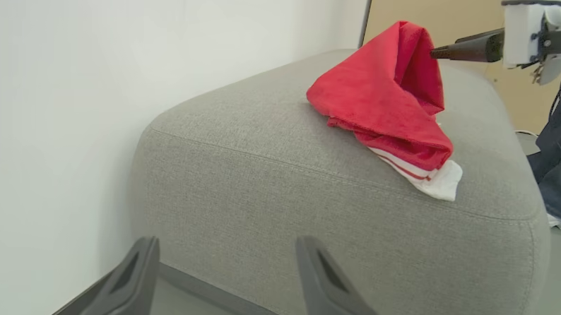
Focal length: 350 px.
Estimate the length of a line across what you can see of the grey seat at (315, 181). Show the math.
Physical size ≈ 51.9 cm
Edges: (146, 128), (549, 256)
Size in pixels = √((549 − 146)² + (256 − 128)²) = 423 px
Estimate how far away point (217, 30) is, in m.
0.666
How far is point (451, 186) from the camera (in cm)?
34.7
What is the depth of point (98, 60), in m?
0.473
